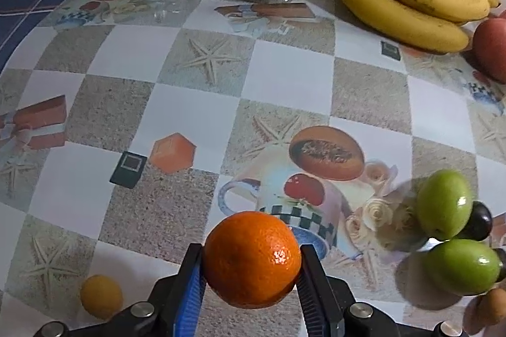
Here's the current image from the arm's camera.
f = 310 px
Measured against the tangerine located at [252, 251], the small tan round fruit located at [102, 294] falls to the left in the image.
The depth of the small tan round fruit located at [102, 294] relative to the tangerine located at [252, 251], from the camera's perspective: farther.
